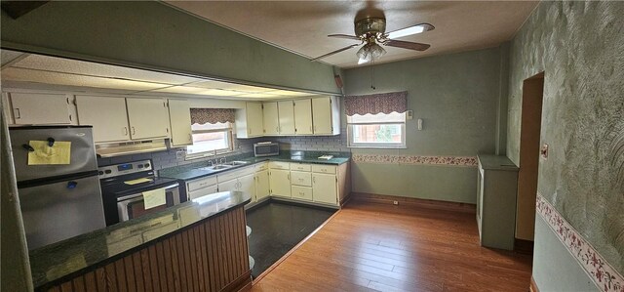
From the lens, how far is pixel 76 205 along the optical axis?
7.44 ft

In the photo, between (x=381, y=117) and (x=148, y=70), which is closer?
(x=148, y=70)

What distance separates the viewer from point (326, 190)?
14.0 feet

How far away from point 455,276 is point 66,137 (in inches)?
148

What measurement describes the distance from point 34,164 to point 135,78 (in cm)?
105

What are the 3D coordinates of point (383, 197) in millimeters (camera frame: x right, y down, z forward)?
(1263, 910, 4445)

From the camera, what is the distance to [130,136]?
9.90 ft

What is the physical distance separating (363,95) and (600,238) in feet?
11.5

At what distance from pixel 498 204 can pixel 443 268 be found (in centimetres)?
98

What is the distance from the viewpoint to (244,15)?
1946mm

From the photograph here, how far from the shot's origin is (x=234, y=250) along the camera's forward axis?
7.48 ft

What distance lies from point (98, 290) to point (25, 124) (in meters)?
1.84

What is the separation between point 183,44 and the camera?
1.87 m

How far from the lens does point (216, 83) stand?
249 centimetres

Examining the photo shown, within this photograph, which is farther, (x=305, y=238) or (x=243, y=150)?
(x=243, y=150)

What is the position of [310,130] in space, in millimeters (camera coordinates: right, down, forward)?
(-26, -283, 4570)

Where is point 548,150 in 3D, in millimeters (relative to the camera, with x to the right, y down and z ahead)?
(1673, 34, 1785)

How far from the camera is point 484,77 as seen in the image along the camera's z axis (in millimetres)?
3502

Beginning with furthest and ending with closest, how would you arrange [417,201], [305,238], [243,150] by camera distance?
[243,150] → [417,201] → [305,238]

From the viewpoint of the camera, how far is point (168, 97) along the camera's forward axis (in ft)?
11.2

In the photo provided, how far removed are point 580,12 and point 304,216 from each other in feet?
12.0

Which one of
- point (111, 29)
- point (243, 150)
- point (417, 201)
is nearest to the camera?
point (111, 29)

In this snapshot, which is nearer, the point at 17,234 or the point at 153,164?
the point at 17,234
